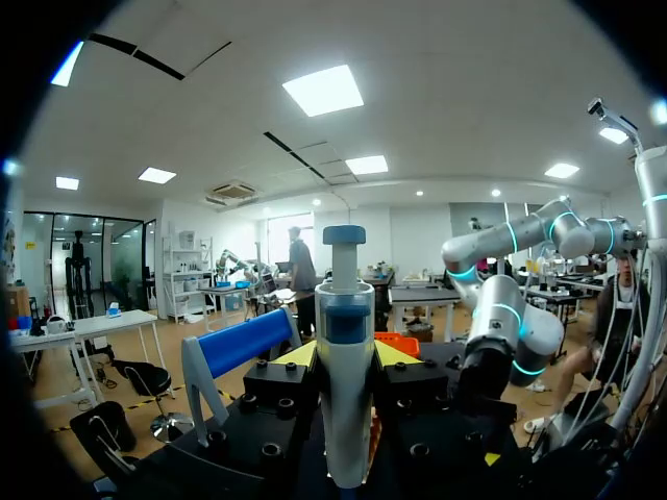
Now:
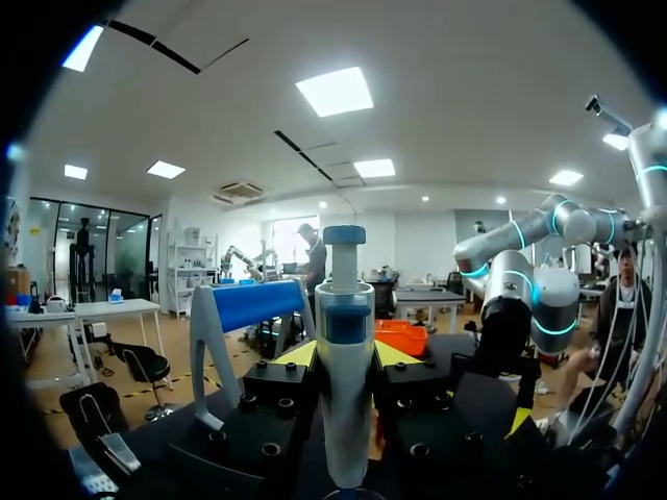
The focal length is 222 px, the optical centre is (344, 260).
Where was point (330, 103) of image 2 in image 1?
[320, 103]
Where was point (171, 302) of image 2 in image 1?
[169, 307]
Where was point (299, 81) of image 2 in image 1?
[286, 82]
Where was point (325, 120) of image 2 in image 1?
[315, 119]
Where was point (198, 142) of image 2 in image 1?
[187, 146]
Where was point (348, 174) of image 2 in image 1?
[340, 171]
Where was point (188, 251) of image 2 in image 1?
[183, 255]
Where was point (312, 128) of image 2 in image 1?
[301, 128]
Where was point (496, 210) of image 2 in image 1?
[492, 203]
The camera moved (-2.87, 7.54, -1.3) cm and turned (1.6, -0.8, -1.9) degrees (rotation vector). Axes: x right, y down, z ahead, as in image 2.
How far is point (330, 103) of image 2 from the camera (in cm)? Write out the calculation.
In image 1: (320, 103)
Lens distortion: too large to triangulate
Depth ≈ 173.2 cm
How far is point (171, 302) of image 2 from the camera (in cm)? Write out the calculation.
In image 1: (169, 307)
Lens distortion: too large to triangulate
Depth ≈ 350.8 cm
